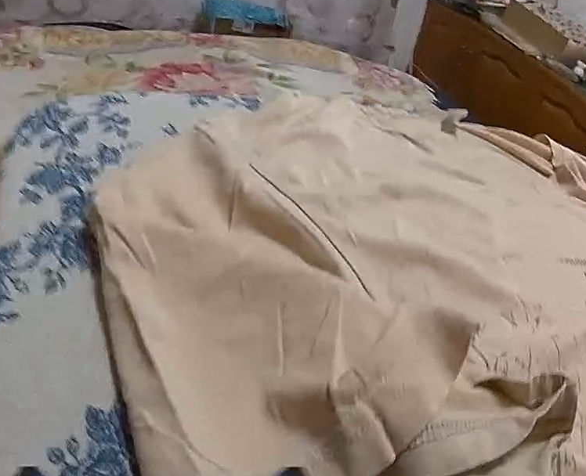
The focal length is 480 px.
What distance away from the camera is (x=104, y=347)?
147mm

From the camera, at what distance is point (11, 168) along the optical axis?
20.7 centimetres

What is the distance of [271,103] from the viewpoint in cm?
29.7

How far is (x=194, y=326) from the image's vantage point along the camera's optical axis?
0.510 ft

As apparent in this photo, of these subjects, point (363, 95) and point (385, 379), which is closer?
point (385, 379)

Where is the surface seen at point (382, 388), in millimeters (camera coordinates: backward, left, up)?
(-146, -30, -45)

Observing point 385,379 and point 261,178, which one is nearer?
point 385,379

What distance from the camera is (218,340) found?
0.502 ft

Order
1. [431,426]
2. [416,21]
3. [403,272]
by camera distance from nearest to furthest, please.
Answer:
[431,426] < [403,272] < [416,21]

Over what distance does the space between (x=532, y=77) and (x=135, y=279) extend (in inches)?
74.37

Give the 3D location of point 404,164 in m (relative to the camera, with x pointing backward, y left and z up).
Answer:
(-0.286, -0.068, 0.046)

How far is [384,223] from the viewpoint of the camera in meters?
0.224

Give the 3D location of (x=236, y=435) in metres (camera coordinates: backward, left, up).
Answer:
(-0.130, 0.015, -0.057)

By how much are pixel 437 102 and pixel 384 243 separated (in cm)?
136.5

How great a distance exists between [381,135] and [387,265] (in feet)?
0.444

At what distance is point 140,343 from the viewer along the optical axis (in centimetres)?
14.4

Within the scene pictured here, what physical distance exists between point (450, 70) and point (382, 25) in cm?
35.6

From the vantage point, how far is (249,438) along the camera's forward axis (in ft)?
0.426

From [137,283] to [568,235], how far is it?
0.302 meters

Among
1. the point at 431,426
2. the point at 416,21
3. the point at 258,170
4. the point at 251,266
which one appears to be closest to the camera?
the point at 431,426

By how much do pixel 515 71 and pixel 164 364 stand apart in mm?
1960

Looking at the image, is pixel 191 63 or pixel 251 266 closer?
pixel 251 266

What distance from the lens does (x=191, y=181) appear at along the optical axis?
20.4cm
